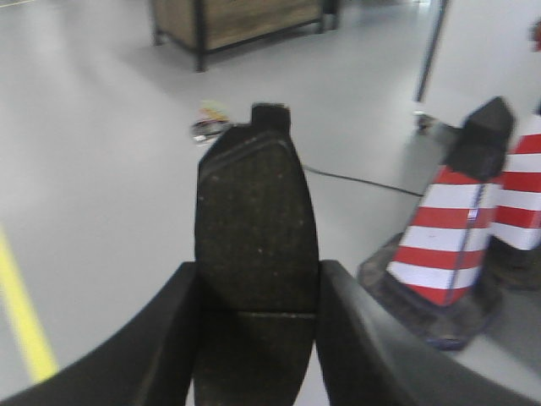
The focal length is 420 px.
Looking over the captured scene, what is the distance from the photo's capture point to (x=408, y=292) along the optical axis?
1.24 meters

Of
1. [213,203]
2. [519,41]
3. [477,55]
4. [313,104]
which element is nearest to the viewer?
[213,203]

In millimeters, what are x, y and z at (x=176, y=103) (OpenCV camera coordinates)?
(-477, -453, 2359)

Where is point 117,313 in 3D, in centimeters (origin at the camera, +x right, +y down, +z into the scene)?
(-43.9, 39.6, 128.4)

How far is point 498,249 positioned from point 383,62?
5.536ft

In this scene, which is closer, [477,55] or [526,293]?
[526,293]

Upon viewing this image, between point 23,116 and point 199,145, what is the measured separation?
42.08 inches

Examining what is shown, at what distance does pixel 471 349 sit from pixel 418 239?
1.152 feet

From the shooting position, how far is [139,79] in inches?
103.89

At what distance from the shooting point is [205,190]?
4.50 inches

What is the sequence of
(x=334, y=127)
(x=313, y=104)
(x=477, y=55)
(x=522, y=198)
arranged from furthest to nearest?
(x=313, y=104)
(x=334, y=127)
(x=477, y=55)
(x=522, y=198)

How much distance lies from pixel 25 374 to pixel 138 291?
14.34 inches

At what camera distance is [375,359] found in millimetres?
78

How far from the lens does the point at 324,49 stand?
9.681 feet

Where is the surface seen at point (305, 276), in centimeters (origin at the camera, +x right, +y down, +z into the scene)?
(1.2, 2.6, 11.6)

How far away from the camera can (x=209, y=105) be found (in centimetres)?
233.8

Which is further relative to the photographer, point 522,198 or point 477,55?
point 477,55

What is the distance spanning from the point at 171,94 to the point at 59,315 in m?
1.51

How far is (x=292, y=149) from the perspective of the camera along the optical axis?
0.385 ft

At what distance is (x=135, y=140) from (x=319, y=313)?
206.1 centimetres

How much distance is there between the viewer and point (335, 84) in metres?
2.53

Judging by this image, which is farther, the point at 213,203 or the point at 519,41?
the point at 519,41

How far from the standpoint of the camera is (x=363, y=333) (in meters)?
0.09
